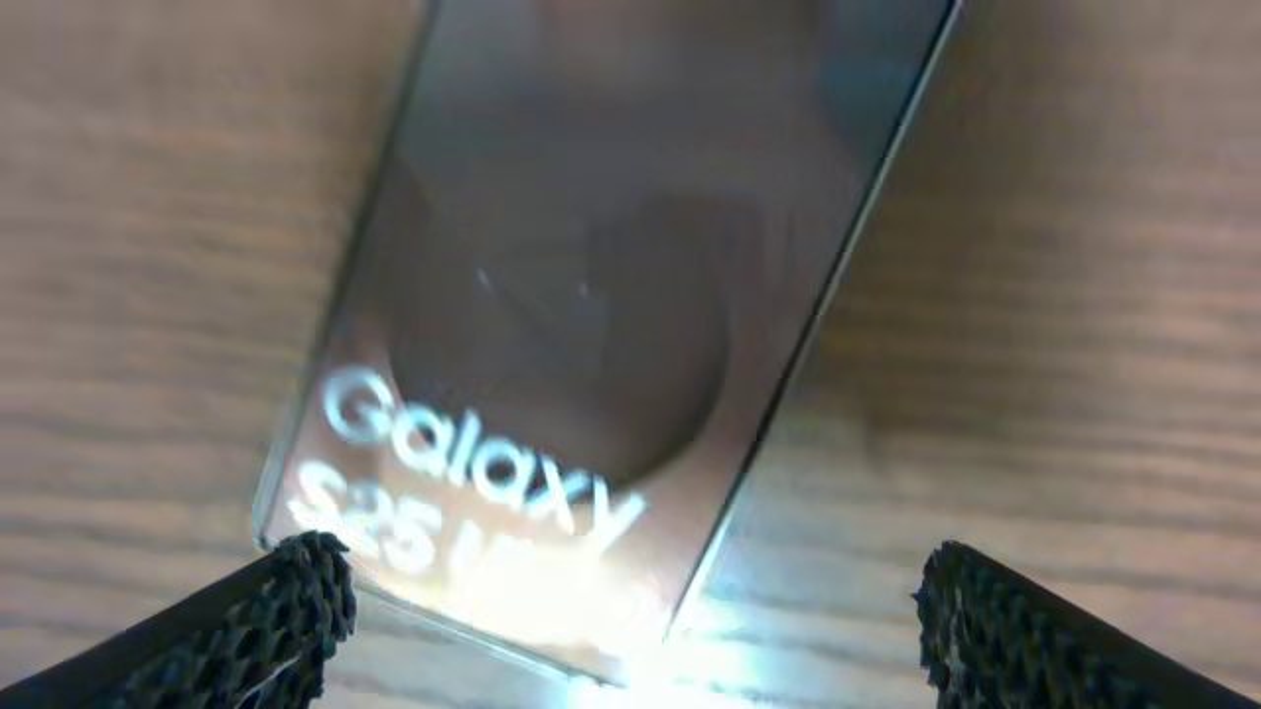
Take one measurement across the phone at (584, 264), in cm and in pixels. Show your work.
Physical span ≈ 8.1 cm
Opposite edges: (380, 174), (798, 358)
Span in pixels = sqrt((798 - 380)^2 + (358 - 174)^2) = 457 px
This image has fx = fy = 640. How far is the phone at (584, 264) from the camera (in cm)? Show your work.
Distance from the camera = focal length * physical span / span in pixels = 640 * 8.1 / 457 = 11.3 cm
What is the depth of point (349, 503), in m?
0.121
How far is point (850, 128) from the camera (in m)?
0.109
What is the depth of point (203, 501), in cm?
12.3
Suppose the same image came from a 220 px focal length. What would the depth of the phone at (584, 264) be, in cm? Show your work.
Distance from the camera = focal length * physical span / span in pixels = 220 * 8.1 / 457 = 3.9 cm
